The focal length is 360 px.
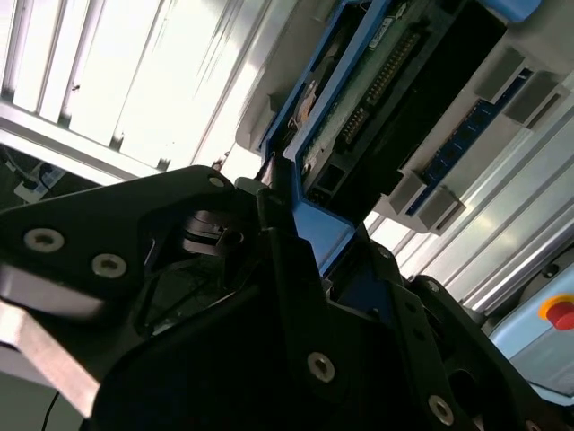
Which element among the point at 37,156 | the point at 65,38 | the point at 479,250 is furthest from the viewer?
the point at 479,250

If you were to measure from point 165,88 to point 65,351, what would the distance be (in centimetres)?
24.2

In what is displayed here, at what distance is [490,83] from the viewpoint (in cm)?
26.4

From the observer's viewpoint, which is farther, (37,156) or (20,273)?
(37,156)

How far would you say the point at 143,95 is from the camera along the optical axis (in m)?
0.269

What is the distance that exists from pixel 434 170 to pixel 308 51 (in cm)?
13.9

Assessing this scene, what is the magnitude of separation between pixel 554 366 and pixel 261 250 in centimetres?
50.9

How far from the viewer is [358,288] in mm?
119

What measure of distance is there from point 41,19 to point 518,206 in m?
0.428

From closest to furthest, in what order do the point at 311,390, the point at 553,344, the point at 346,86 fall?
the point at 311,390 < the point at 346,86 < the point at 553,344

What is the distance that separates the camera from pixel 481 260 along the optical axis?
0.380 metres

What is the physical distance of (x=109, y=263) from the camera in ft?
0.232

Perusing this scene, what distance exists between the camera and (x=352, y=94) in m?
0.127

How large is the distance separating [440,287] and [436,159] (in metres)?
0.197

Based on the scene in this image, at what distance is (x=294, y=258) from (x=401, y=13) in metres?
0.087

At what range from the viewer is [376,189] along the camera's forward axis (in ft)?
0.417

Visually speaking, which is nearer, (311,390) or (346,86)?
(311,390)

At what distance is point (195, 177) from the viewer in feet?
0.353

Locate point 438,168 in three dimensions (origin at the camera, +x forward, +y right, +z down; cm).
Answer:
(28.9, 12.5, -3.6)

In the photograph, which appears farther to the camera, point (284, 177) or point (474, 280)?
point (474, 280)

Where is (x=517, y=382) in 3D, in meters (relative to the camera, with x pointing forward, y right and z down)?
(0.093, 0.062, 0.045)

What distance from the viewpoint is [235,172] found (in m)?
0.307

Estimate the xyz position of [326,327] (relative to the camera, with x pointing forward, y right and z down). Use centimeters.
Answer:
(7.5, 0.9, 2.4)
